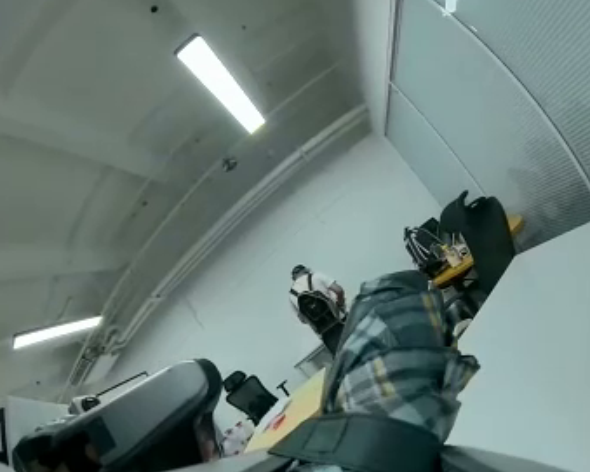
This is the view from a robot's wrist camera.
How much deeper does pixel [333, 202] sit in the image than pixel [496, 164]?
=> 2.02 m more distance.
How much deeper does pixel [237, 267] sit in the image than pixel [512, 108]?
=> 2.78 m more distance.
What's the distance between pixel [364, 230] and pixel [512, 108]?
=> Estimated: 2.35 m.
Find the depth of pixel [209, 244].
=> 3.65 m.
